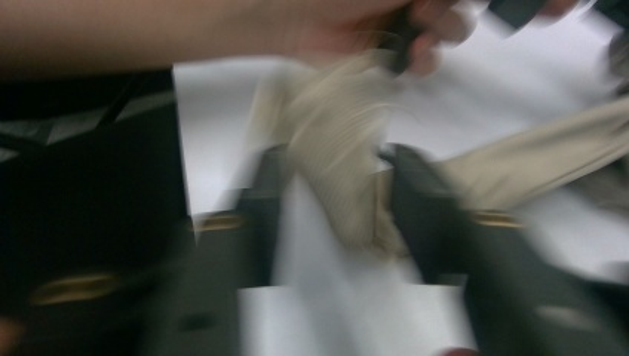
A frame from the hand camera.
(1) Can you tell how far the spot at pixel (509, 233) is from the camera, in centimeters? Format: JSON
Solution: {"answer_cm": 7.0}
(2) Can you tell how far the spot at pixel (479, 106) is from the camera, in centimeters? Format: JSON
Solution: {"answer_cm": 24.0}
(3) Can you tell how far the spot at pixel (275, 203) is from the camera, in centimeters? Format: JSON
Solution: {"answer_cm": 8.4}
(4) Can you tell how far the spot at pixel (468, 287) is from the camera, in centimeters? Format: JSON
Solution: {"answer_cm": 7.0}
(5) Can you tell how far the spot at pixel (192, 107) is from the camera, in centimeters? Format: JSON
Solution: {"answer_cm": 24.8}
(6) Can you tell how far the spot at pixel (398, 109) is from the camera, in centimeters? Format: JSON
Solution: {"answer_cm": 24.0}
